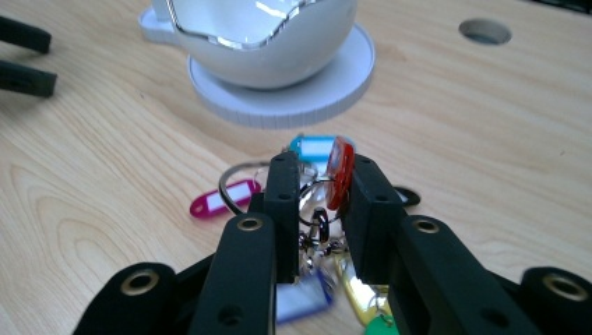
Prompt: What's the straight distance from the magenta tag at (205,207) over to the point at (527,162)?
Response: 8.8 in

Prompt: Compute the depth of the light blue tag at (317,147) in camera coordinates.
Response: 8.5 in

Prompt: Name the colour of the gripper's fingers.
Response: Black.

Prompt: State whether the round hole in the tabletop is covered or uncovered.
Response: It looks uncovered.

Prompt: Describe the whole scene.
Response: A black two-fingered gripper reaches over a light wood-grain table, with a metal ring of colourful key tags at its fingertips. Behind the tags, a shiny white rounded vessel sits on a pale round base. There is a round hole in the table at the upper right, and two dark prongs poke in at the upper left.

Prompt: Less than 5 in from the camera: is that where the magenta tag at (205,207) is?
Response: No

